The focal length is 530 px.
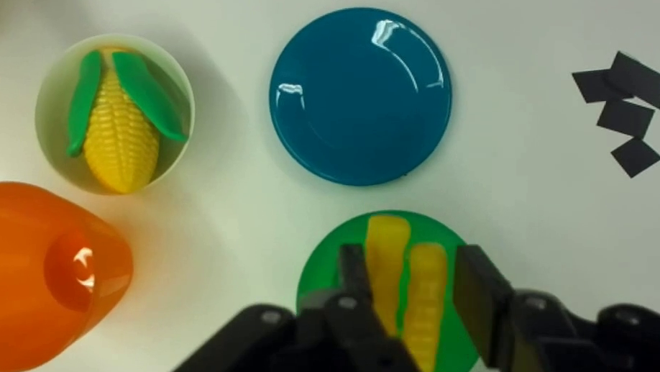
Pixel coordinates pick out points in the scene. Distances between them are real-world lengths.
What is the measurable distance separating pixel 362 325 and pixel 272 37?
0.217 m

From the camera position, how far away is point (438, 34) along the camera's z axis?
297 millimetres

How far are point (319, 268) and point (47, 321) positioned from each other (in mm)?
151

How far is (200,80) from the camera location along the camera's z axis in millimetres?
294

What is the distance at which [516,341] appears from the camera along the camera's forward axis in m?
0.117

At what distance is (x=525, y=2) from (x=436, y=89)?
72mm

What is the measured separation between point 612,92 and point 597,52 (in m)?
0.023

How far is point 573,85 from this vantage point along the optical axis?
0.295 meters

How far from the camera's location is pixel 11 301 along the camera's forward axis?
0.818 feet

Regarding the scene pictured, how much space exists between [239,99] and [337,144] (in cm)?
6.1

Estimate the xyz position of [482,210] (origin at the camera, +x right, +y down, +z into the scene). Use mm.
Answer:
(82, 13, 287)

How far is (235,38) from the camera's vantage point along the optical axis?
296 millimetres

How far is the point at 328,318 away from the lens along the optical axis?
12.1 cm

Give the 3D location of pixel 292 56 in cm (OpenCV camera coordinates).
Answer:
(-2.0, -7.0, 28.7)

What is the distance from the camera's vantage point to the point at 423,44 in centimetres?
28.9

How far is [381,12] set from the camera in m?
0.291

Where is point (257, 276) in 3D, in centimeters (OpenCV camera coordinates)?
(-3.9, 4.9, 28.3)
